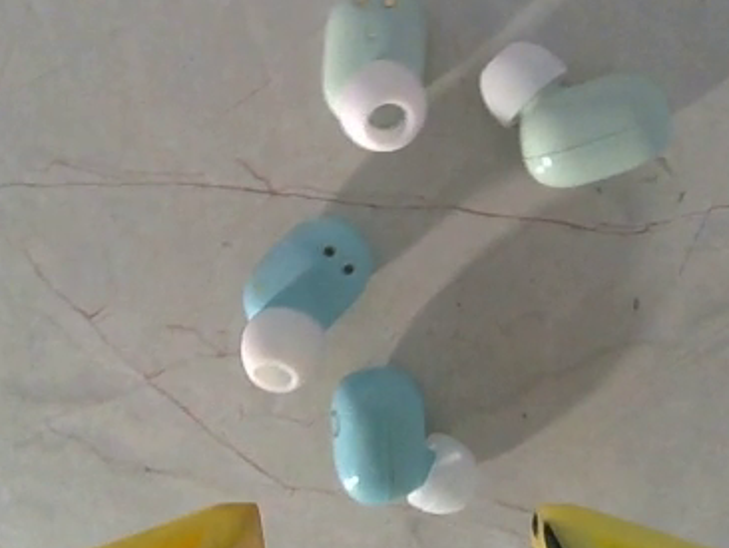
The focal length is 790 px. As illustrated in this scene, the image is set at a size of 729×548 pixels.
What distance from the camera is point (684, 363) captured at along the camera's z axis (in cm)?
12.4

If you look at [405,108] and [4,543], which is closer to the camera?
[405,108]

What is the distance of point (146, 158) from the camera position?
131 millimetres

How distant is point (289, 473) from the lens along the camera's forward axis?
5.39 inches

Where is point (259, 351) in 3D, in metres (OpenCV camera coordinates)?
(-0.015, 0.011, 0.117)

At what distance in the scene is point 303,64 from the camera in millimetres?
125

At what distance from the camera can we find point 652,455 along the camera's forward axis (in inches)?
5.03

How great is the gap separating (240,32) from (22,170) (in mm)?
45

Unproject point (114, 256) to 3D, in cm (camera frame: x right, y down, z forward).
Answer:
(-4.3, -0.3, 13.5)

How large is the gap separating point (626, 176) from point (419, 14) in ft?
0.134

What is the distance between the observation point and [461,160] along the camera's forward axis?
124 mm

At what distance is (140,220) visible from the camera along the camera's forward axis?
133 millimetres

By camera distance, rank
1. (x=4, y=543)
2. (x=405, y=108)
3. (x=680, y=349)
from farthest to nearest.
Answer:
(x=4, y=543)
(x=680, y=349)
(x=405, y=108)

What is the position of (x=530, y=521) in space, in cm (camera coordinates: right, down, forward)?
(2.8, 4.2, 13.2)

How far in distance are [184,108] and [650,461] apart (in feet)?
0.315

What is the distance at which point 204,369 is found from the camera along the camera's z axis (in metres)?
0.136

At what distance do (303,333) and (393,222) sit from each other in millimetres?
24

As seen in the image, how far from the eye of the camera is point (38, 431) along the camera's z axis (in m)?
0.142

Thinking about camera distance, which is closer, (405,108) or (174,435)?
(405,108)

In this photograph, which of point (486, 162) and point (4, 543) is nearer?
point (486, 162)

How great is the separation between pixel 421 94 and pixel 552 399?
0.055 metres

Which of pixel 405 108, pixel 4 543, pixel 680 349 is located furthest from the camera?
pixel 4 543
